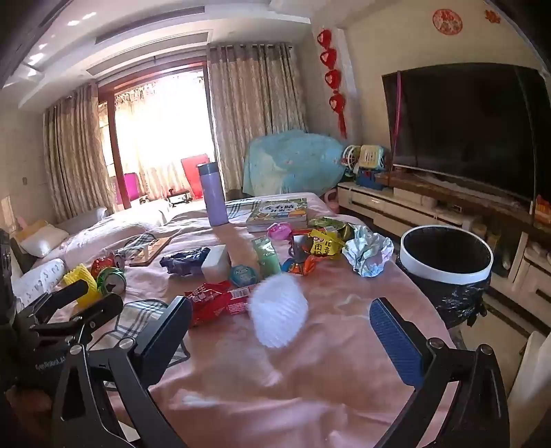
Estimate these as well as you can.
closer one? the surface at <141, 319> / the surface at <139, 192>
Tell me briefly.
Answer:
Should be the surface at <141, 319>.
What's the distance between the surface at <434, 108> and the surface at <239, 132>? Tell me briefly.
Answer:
About 1.88 metres.
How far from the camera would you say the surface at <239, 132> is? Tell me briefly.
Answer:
About 2.09 metres from the camera.
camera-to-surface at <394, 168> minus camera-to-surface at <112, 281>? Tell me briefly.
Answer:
by 0.94 metres
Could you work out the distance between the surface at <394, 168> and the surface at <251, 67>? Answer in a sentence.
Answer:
The distance is about 1.88 metres.
